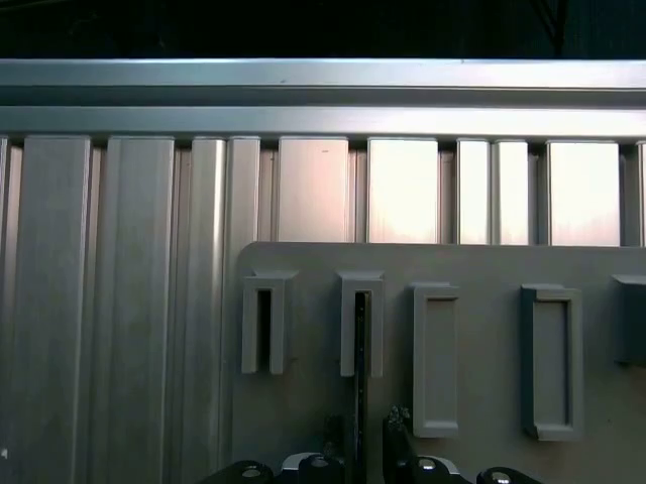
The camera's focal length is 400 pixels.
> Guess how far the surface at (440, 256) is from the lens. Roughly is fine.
17 cm
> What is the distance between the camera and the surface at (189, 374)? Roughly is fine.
17 cm
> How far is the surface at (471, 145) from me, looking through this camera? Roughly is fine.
18 cm
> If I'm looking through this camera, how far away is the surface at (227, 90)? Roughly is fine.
18 cm
